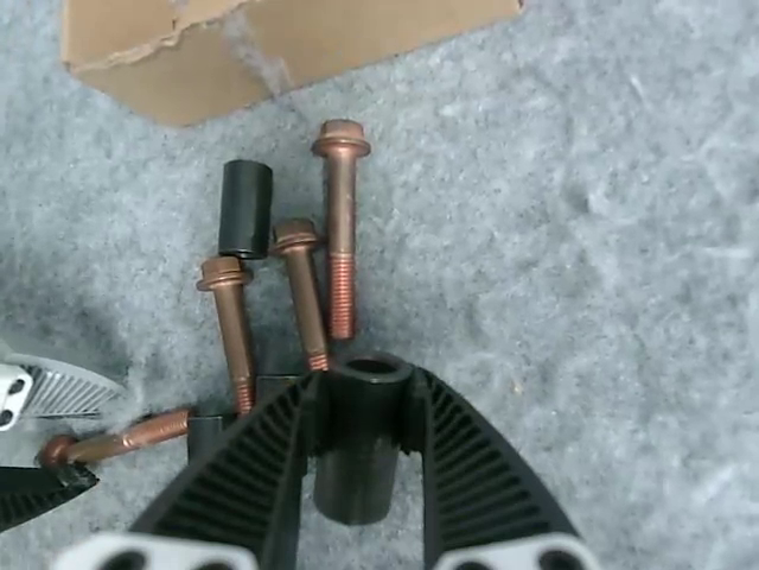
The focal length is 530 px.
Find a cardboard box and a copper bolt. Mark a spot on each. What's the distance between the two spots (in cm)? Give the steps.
Cardboard box: pixel (185, 62), depth ≈ 18.3 cm
Copper bolt: pixel (340, 143), depth ≈ 18.1 cm
Difference in the image plane ≈ 6.0 cm
Depth difference = 18.3 − 18.1 = 0.2 cm
Straight-line distance = √(difference in the image plane² + depth difference²) = √(6.0² + 0.2²) = 6.0 cm
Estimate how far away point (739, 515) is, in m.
0.137
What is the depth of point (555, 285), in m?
0.162
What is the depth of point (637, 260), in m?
0.154
